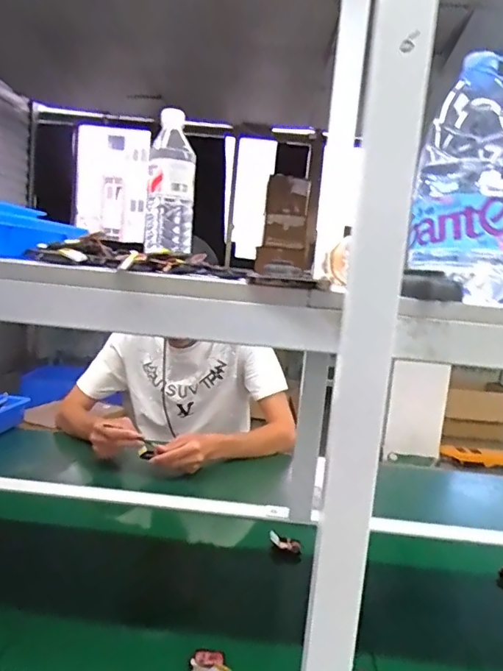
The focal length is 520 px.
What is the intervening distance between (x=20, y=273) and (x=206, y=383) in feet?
2.60

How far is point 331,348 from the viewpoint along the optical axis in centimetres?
45.8

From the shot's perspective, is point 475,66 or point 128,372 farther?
point 128,372

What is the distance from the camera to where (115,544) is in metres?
0.91

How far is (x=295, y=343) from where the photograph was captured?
18.02 inches

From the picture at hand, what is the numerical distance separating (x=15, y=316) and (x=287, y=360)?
0.78 metres

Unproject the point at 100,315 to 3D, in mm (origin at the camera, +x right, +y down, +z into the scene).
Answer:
(-135, -18, 464)

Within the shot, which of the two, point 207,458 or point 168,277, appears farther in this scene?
point 207,458

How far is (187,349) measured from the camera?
4.014 feet

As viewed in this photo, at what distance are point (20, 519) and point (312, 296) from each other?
27.19 inches

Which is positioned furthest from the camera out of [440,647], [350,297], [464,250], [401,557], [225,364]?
[225,364]

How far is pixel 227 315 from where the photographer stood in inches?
17.95

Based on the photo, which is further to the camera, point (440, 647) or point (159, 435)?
point (159, 435)

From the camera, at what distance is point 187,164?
725 millimetres

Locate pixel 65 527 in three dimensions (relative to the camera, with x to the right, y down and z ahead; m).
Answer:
(-0.314, 0.325, 0.879)

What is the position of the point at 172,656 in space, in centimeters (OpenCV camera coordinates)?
(-8.5, 34.7, 56.1)

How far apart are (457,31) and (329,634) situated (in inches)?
89.18

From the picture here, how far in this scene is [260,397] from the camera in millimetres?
1196

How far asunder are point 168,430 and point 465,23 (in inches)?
75.34

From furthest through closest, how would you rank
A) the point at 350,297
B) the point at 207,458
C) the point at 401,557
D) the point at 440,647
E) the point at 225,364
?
the point at 225,364
the point at 207,458
the point at 401,557
the point at 440,647
the point at 350,297

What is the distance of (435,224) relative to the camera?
19.99 inches

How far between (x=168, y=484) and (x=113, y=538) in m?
0.17

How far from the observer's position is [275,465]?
3.845 ft
